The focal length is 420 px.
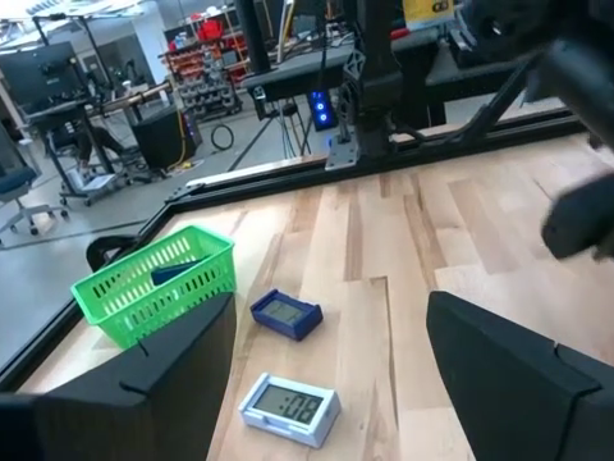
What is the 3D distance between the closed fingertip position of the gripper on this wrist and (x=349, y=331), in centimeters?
24.1

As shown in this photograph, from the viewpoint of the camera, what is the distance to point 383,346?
31.6 cm

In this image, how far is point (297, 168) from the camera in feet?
2.33

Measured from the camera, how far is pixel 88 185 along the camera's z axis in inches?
168.38

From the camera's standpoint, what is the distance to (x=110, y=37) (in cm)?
467.9

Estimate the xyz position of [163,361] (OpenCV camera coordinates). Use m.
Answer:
(-0.023, 0.021, 0.066)

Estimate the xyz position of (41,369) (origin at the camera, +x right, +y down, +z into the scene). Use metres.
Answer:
(-0.267, 0.140, 0.405)

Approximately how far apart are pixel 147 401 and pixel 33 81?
4455mm

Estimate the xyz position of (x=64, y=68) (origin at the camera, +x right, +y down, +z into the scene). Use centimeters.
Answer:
(-218.2, -145.5, 365.2)

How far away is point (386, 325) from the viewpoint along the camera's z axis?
33.6cm

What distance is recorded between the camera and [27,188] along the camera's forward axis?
3.67 meters

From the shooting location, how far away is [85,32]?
451.6 cm

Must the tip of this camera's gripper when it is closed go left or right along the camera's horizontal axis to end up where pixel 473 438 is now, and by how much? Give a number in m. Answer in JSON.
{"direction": "right", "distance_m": 0.027}

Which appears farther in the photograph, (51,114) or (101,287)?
(51,114)

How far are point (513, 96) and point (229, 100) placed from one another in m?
5.23

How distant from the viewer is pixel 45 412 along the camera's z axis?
0.119 feet

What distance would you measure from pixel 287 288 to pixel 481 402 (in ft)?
1.14

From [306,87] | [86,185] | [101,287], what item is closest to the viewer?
[101,287]

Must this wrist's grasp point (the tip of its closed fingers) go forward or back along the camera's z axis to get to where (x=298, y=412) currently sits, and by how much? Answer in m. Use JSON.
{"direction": "forward", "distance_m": 0.155}

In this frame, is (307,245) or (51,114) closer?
(307,245)

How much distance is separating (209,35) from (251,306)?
5.31 m

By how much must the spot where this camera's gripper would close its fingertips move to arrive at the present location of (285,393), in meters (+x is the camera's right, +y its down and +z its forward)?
(-0.022, 0.091, 0.172)

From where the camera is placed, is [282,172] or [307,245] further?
[282,172]

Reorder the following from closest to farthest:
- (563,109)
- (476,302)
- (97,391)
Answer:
1. (97,391)
2. (476,302)
3. (563,109)

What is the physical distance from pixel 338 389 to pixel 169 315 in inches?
7.47

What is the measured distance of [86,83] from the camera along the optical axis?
3773mm
